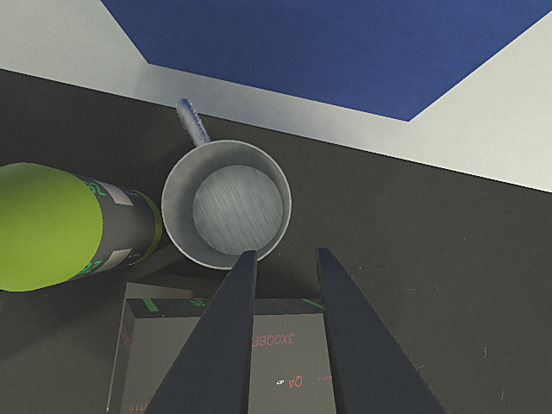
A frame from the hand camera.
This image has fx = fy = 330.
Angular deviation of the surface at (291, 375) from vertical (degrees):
59
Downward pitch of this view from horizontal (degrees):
86
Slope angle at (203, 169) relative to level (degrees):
87
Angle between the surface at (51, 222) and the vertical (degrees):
29
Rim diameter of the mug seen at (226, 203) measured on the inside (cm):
7.2
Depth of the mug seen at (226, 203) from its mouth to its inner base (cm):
6.1
